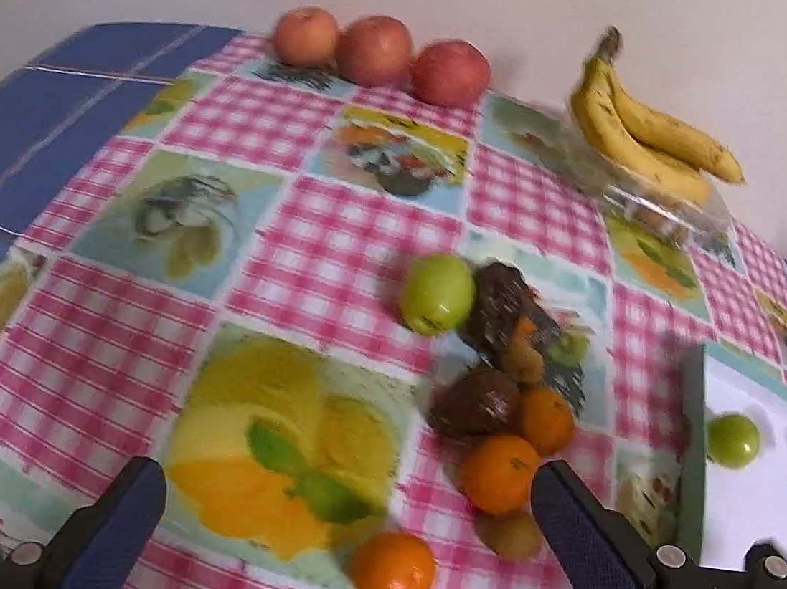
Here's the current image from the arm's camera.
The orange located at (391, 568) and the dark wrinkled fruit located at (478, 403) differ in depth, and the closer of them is the orange.
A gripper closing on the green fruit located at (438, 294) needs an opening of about 4 cm.
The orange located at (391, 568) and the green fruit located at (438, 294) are 13 cm apart.
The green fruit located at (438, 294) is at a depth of 22 cm.
